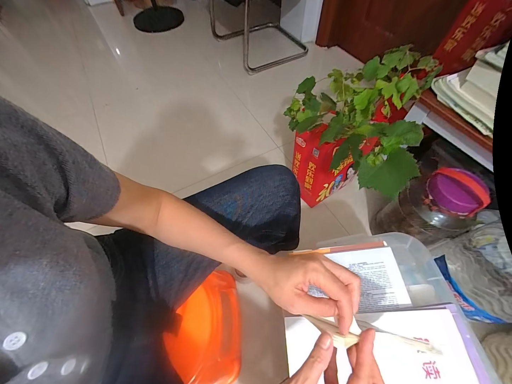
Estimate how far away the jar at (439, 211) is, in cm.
69.7
